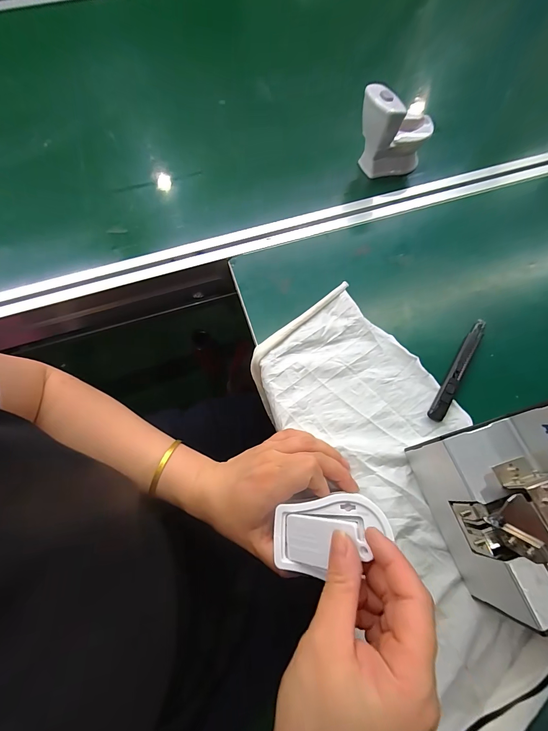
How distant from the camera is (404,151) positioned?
1.460 feet

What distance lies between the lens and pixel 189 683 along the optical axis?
0.288 m

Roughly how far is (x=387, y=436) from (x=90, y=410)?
300 mm

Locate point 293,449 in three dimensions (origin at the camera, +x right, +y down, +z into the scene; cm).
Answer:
(1.8, 7.7, 28.4)

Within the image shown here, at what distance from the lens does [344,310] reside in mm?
364

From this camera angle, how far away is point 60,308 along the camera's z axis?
1.256 feet

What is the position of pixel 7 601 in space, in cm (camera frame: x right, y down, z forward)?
(-11.9, 10.6, 13.8)

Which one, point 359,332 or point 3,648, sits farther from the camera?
point 359,332

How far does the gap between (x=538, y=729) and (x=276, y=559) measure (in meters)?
0.251

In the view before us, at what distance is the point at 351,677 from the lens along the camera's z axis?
151mm

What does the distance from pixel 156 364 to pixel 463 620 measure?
0.909 meters

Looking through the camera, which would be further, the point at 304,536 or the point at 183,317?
the point at 183,317

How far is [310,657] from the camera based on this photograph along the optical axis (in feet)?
0.539

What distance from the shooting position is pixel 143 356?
95.3 cm

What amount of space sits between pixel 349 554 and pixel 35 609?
0.547ft

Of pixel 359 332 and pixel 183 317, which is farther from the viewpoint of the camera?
pixel 183 317

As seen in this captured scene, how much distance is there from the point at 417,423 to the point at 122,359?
2.891ft

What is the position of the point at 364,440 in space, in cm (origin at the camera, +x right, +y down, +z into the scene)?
(9.2, 7.6, 31.1)

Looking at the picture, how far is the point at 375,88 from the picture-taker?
400mm

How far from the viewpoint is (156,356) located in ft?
3.145

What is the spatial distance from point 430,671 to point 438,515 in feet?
0.513

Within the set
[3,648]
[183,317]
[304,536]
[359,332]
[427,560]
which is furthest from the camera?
[183,317]

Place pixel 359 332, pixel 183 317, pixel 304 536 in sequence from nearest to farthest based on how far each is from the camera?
1. pixel 304 536
2. pixel 359 332
3. pixel 183 317
